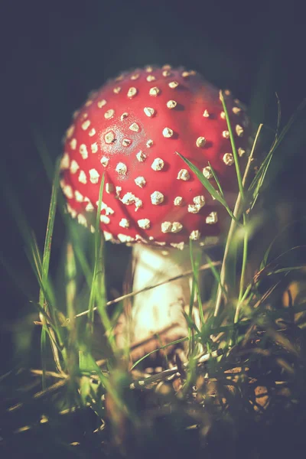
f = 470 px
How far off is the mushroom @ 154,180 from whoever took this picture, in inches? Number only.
6.2

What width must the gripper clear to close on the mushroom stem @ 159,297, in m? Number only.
0.023

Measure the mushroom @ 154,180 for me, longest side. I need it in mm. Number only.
98

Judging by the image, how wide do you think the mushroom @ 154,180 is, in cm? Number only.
6.1

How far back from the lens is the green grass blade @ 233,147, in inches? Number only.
5.9

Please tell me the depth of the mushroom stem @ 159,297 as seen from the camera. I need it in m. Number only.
0.200

